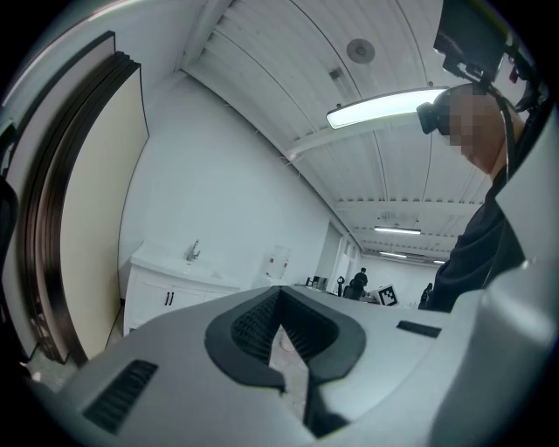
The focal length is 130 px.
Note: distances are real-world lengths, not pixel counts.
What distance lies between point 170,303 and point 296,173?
2682 mm

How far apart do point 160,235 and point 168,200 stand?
14.82 inches

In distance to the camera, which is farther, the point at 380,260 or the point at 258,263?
the point at 380,260

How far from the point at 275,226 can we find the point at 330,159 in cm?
151.5

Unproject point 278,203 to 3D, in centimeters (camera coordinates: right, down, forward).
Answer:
(-3.9, -33.4, 222.9)

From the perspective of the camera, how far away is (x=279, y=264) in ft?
5.813

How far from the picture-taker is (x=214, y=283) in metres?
1.044

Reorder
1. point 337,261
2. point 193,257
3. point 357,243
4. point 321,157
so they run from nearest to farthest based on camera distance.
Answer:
point 193,257
point 321,157
point 337,261
point 357,243

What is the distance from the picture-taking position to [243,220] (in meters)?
1.796

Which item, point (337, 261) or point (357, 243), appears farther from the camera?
point (357, 243)

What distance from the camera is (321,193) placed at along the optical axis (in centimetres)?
286.8

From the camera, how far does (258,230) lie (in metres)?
1.988

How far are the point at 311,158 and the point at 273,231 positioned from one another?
1.489 metres

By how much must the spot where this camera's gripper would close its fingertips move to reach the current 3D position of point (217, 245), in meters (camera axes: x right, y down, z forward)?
(-0.792, 0.227, 1.449)

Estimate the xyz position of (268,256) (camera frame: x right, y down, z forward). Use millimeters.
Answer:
(-197, 543, 2144)

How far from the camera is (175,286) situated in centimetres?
84.6

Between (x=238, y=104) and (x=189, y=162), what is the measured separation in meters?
1.010

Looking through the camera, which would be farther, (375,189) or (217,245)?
(375,189)

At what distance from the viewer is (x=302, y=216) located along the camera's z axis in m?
2.723

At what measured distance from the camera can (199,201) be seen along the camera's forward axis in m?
1.381

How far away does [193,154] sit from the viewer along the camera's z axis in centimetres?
127.0

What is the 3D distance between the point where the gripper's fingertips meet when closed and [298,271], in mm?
2809

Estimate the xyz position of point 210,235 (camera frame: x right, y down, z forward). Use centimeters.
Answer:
(-85.0, 14.3, 148.6)

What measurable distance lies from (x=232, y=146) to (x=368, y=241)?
5.512 m

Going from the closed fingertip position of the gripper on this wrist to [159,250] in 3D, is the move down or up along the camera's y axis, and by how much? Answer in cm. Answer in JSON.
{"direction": "down", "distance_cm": 22.4}

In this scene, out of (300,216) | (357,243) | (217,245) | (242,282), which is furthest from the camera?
(357,243)

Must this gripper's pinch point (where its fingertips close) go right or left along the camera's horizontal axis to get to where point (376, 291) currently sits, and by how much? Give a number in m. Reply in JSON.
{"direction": "right", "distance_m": 0.284}
